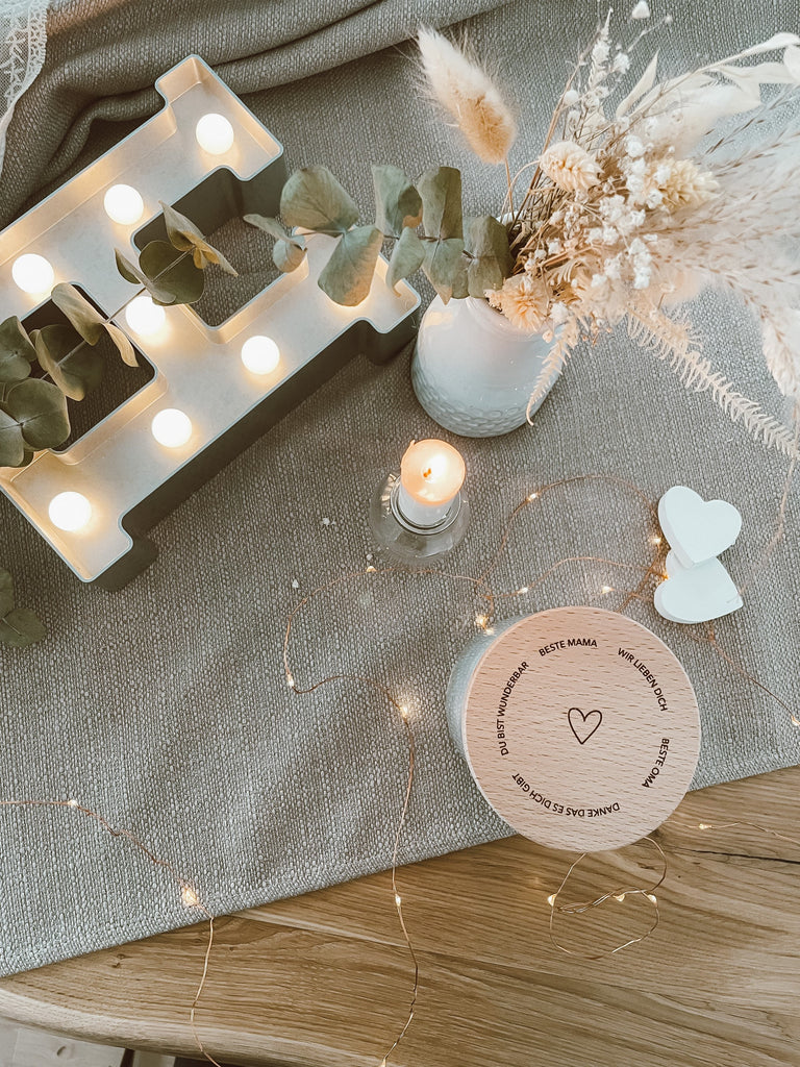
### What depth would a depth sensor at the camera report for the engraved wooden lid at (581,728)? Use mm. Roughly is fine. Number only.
490

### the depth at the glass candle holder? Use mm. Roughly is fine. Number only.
563

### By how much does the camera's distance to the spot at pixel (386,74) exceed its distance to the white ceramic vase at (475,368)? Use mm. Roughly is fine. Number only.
95

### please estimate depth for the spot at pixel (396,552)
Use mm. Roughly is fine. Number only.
576

